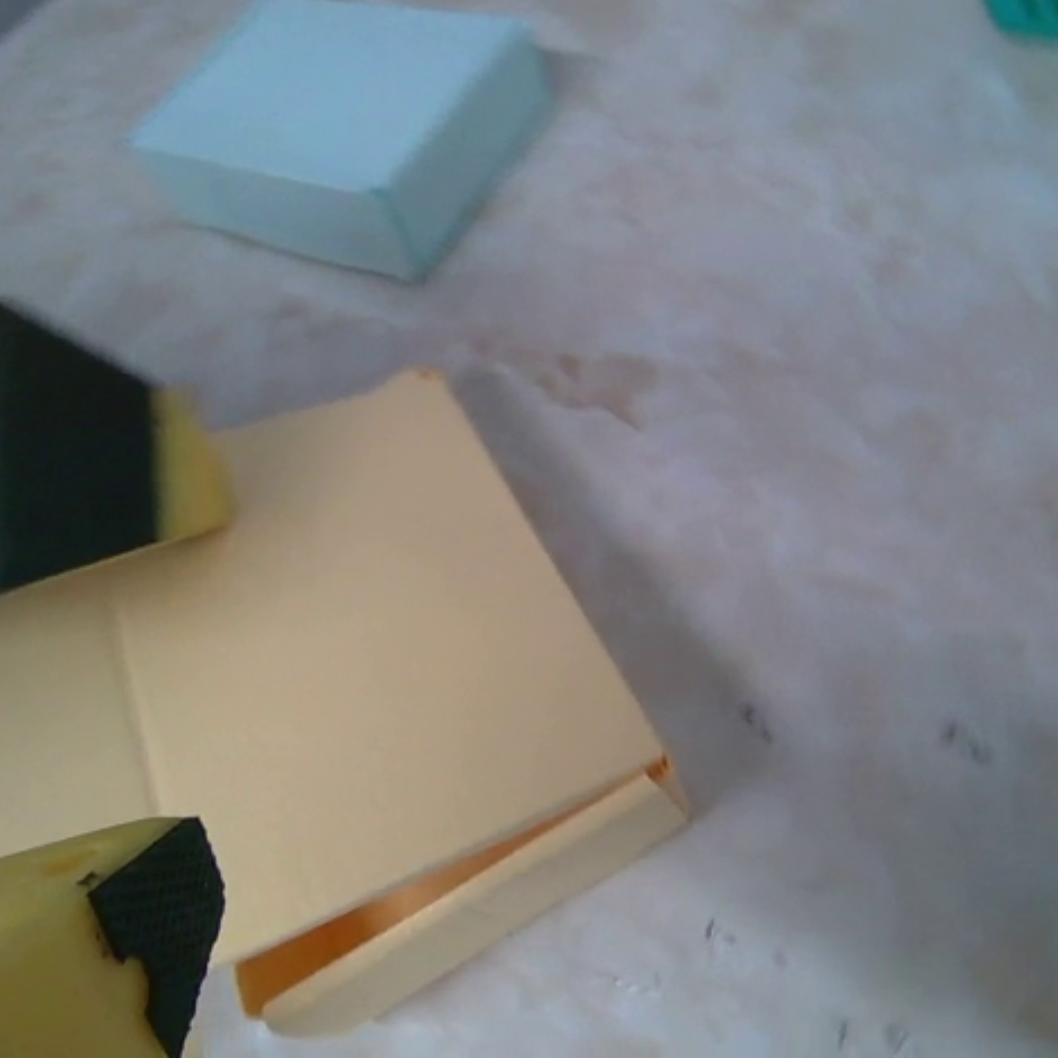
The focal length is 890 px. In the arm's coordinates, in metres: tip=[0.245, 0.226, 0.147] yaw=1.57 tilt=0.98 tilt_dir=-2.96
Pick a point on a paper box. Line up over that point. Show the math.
Paper box: pixel (370, 676)
Going straight down, the gripper lands at: (795, 947)
Error right in the image ≈ -0.084 m
Error up in the image ≈ 0.054 m
Image right, in the arm's axes = (cos(yaw), sin(yaw)) = (cos(1.57), sin(1.57)) = (0.001, 1.000)
Image up, in the arm's axes = (-sin(yaw), cos(yaw)) = (-1.000, 0.001)
Move = error right × image right + error up × image up = -0.084 × (0.001, 1.000) + 0.054 × (-1.000, 0.001) = (-0.054, -0.084) m
Target = tip + move = (0.245, 0.226) + (-0.054, -0.084) = (0.191, 0.142) m
Length of the move = √((-0.054)² + (-0.084)²) = 0.100 m
Lined up before the move (within 0.02 m)? 0.100 ≥ 0.02, so no
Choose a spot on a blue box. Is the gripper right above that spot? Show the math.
Blue box: pixel (347, 124)
Going straight down, the gripper lands at: (795, 947)
Error right in the image ≈ -0.141 m
Error up in the image ≈ 0.287 m
Image right, in the arm's axes = (cos(yaw), sin(yaw)) = (cos(1.57), sin(1.57)) = (0.001, 1.000)
Image up, in the arm's axes = (-sin(yaw), cos(yaw)) = (-1.000, 0.001)
Move = error right × image right + error up × image up = -0.141 × (0.001, 1.000) + 0.287 × (-1.000, 0.001) = (-0.287, -0.141) m
Target = tip + move = (0.245, 0.226) + (-0.287, -0.141) = (-0.042, 0.085) m
Length of the move = √((-0.287)² + (-0.141)²) = 0.320 m
Lined up (within 0.02 m)? 0.320 ≥ 0.02, so no
